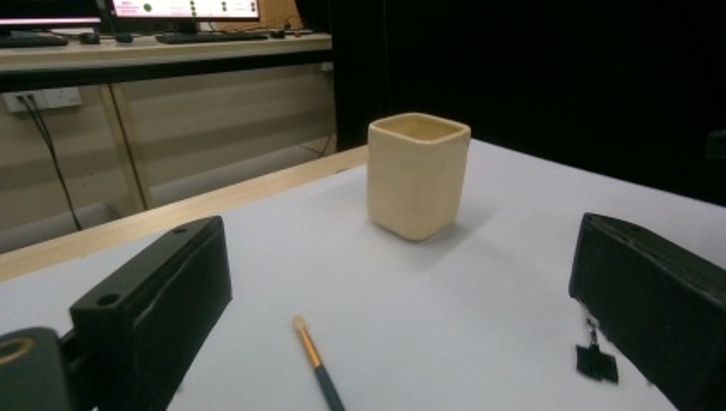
**Find the orange-tipped brush. Give the pixel, then the depth in cm. Not visible? Then just say unknown.**
(315, 360), 25 centimetres

**Find the cup. Give the pixel, then the depth in cm. Not visible? Then just say unknown.**
(418, 175), 34 centimetres

